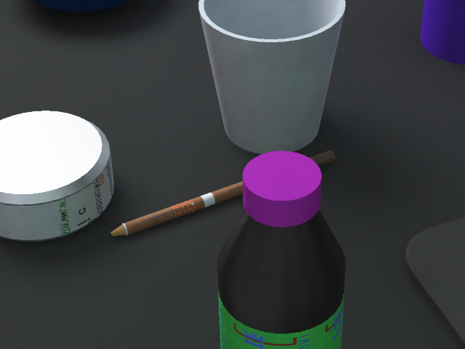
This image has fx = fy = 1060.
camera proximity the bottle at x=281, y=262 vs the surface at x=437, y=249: bottle at x=281, y=262
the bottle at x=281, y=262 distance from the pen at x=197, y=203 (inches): 8.1
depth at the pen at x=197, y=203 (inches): 23.9
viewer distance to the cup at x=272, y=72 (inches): 23.7
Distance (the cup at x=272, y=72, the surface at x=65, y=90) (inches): 6.8
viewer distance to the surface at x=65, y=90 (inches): 28.0
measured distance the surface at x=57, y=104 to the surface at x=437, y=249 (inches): 10.8
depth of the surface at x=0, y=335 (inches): 21.3
